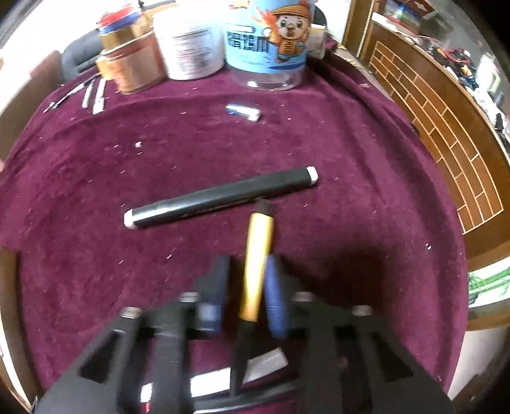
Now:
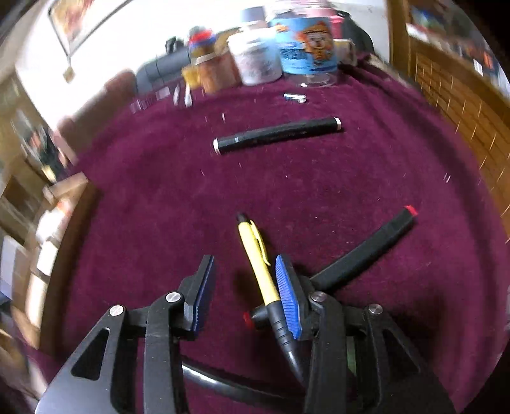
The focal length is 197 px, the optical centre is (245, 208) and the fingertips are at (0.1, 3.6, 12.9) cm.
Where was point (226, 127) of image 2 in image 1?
[143, 166]
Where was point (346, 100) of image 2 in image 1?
[316, 119]
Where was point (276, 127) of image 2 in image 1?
[217, 181]
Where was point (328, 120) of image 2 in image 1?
[298, 175]
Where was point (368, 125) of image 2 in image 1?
[347, 170]
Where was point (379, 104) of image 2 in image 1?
[361, 130]
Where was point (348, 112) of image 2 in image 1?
[319, 142]
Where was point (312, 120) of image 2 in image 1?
[274, 173]
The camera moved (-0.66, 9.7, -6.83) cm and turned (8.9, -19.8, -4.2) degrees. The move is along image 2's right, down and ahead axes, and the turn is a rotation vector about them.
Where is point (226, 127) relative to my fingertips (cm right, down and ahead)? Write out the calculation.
Same point in image 1: (143, 166)
Lens distortion: significant, but it mostly cancels in the depth
With the camera's turn undone = (143, 166) rotated by (-8.9, 19.8, 4.2) degrees = (222, 196)
Disparity in y = 196 - 127 = 69 px
Pixels from centre = 196 - 208 = -12 px
Depth = (focal length × move down - pixels from centre × move ahead) / disparity = (197 × 9.7 - (-12) × (-6.83)) / 69 = (1910.9 - 81.96) / 69 = 1828.94 / 69 = 26.5 cm
Right of the camera ≈ -2.6 cm
Down from the camera ≈ -11.7 cm
Offset = (right, down, depth) - fingertips = (-2.6, -11.7, 26.5) - (0.1, 3.6, 12.9) = (-2.7, -15.3, 13.6) cm
Between the fingers? no
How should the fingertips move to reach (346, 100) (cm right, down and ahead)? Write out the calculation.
Same point in image 1: (316, 119)
Lens distortion: too large to triangulate
Estimated depth ≈ 22.4 cm
Right of the camera ≈ 14.7 cm
Down from the camera ≈ -15.6 cm
Offset = (right, down, depth) - fingertips = (14.7, -15.6, 22.4) - (0.1, 3.6, 12.9) = (14.6, -19.2, 9.5) cm
Between the fingers? no
